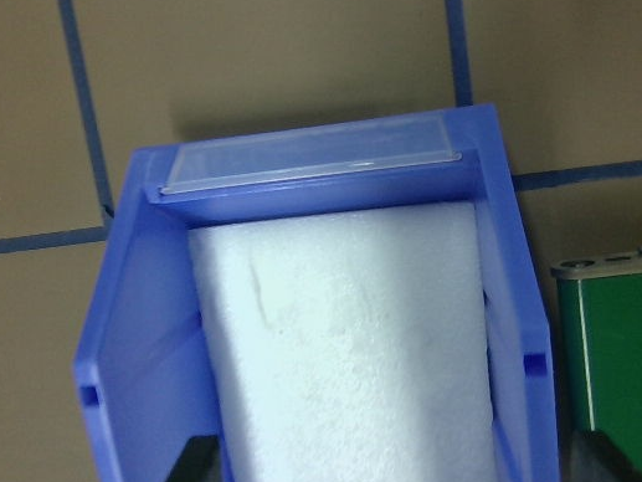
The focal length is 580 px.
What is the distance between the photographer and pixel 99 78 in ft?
1.233

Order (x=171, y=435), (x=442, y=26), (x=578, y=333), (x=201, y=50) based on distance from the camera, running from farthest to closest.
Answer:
(x=201, y=50) → (x=442, y=26) → (x=171, y=435) → (x=578, y=333)

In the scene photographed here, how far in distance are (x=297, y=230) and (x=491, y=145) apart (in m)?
0.122

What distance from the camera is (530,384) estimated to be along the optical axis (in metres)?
0.224

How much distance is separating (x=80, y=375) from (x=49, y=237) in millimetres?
175

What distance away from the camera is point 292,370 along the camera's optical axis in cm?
35.4

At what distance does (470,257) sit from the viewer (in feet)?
1.068

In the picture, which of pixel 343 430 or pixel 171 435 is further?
pixel 343 430

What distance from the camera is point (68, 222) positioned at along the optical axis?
0.396 metres

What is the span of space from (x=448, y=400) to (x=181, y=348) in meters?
0.160

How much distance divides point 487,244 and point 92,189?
259 mm

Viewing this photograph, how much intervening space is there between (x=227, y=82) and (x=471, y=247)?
0.593 ft

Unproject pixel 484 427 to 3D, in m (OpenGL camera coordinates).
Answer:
(0.098, -0.112, -0.340)

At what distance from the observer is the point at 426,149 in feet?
0.944

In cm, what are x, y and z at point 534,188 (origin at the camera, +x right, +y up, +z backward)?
(12.9, 3.2, -34.4)

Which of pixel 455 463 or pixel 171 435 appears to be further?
pixel 455 463

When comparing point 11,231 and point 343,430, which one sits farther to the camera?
point 11,231

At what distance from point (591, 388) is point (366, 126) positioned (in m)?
0.178

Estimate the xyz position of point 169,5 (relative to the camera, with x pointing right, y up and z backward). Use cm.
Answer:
(-9.4, 14.6, -36.1)

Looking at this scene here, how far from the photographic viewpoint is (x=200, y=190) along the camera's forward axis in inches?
12.22

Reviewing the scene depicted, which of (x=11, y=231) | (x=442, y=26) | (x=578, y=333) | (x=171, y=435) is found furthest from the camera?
(x=11, y=231)

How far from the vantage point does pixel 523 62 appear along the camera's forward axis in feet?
1.095

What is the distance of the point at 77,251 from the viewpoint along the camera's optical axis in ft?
1.306
